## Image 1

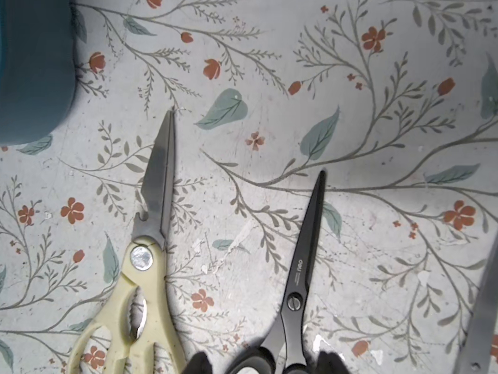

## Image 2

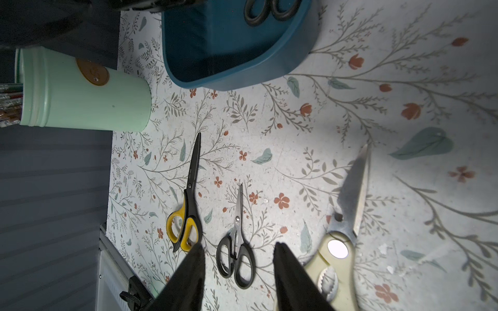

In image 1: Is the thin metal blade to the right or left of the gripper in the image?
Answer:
left
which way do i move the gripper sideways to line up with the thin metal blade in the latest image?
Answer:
right
